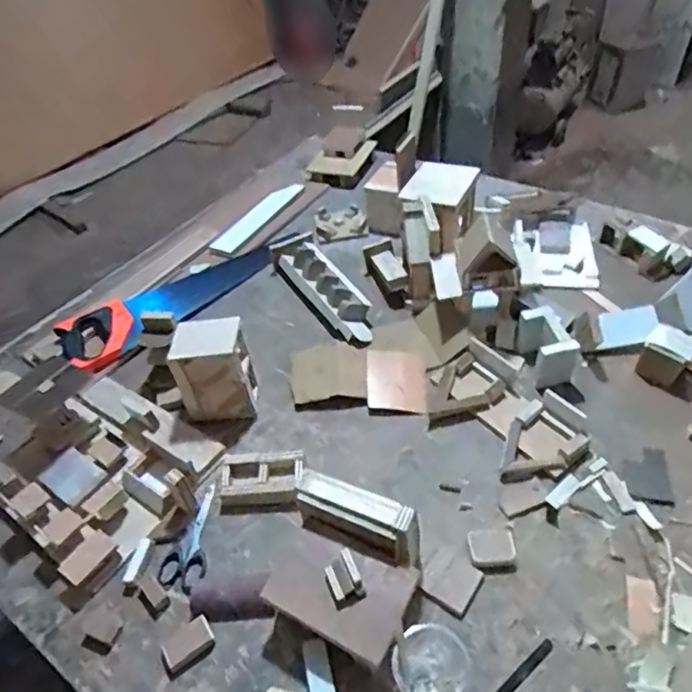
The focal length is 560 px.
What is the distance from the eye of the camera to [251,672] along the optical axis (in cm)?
62.1

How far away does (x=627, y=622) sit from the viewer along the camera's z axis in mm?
627

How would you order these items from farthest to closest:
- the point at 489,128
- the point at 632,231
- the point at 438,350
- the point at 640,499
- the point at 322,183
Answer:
the point at 489,128 → the point at 322,183 → the point at 632,231 → the point at 438,350 → the point at 640,499

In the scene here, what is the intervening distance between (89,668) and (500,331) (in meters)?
0.73

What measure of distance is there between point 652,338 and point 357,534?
53.2 centimetres

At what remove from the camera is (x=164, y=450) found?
80.7 centimetres

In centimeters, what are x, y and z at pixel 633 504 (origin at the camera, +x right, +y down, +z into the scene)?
(36.9, 20.4, 71.9)

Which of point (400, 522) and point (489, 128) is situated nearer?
point (400, 522)

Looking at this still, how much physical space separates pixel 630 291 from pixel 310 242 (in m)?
0.62

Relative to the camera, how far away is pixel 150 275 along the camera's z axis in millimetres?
1145

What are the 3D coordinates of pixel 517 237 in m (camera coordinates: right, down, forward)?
(0.327, -0.208, 1.071)

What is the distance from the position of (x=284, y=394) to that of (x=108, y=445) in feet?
0.90

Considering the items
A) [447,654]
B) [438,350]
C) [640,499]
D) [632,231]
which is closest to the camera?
[447,654]

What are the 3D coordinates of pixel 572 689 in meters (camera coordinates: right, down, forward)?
(0.236, 0.358, 0.584)

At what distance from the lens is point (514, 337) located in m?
0.92

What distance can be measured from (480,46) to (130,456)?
62.20 inches

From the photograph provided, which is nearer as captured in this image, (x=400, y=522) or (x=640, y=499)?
(x=400, y=522)

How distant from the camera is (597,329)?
34.23 inches

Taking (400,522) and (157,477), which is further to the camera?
(157,477)

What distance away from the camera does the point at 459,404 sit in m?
0.84

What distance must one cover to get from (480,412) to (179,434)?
46.1cm

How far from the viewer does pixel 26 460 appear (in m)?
0.85

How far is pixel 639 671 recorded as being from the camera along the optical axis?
59.1cm
